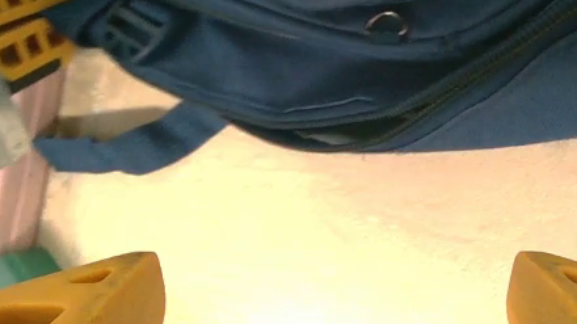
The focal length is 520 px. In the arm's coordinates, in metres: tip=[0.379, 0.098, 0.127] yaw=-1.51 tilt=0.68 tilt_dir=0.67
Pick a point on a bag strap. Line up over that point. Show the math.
Bag strap: pixel (127, 147)
Spot straight below the gripper: (464, 197)
Offset right in the image ≈ -0.165 m
Offset up in the image ≈ 0.018 m
Image right, in the arm's axes = (cos(yaw), sin(yaw)) = (cos(-1.51), sin(-1.51)) = (0.061, -0.998)
Image up, in the arm's axes = (-sin(yaw), cos(yaw)) = (0.998, 0.061)
Move = offset right * image right + offset up * image up = -0.165 * (0.061, -0.998) + 0.018 * (0.998, 0.061) = (0.008, 0.166) m
Target = tip + move = (0.379, 0.098) + (0.008, 0.166) = (0.387, 0.264) m
Length of the move = sqrt(0.008^2 + 0.166^2) = 0.166 m
Lined up already (within 0.02 m)? 0.166 >= 0.02, so no
